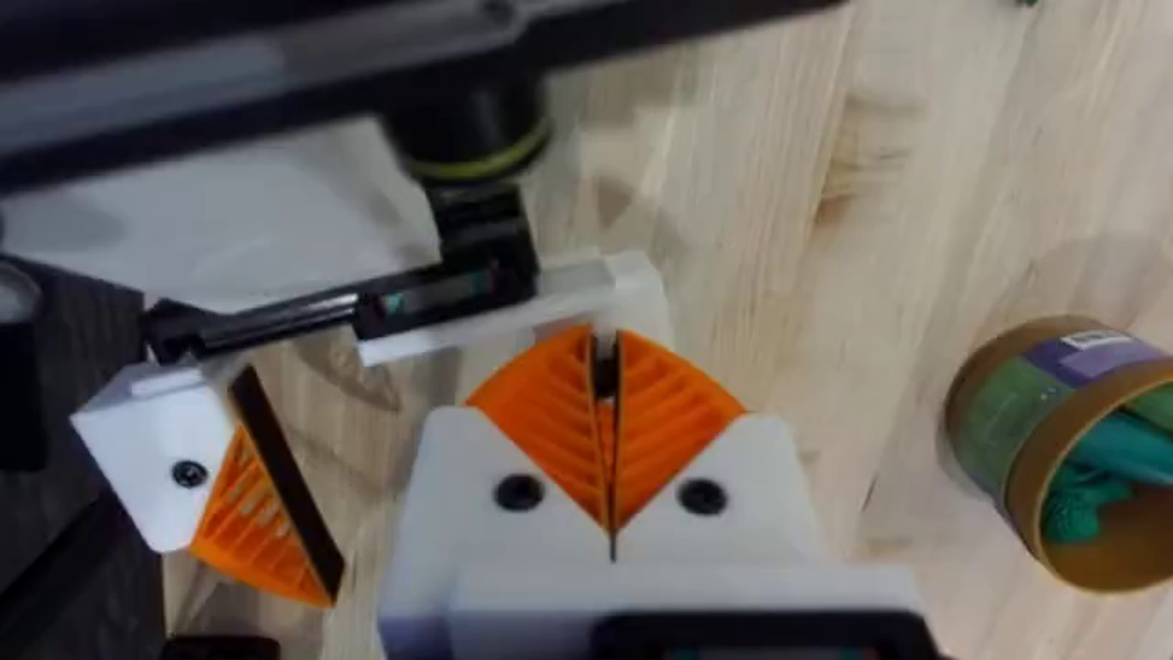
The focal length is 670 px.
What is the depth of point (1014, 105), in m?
0.375
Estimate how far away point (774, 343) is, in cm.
40.8
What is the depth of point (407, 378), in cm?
39.0
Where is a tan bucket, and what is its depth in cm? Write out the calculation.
Pixel: (1018, 431)
Edge pixels: (1057, 318), (1057, 576)
Apparent span = 576 − 318 = 258 px
Physical span ≈ 15.1 cm
Distance = focal length × physical span / apparent span = 670 × 15.1 / 258 = 39.2 cm
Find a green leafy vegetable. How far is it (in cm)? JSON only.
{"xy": [1106, 481], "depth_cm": 38.1}
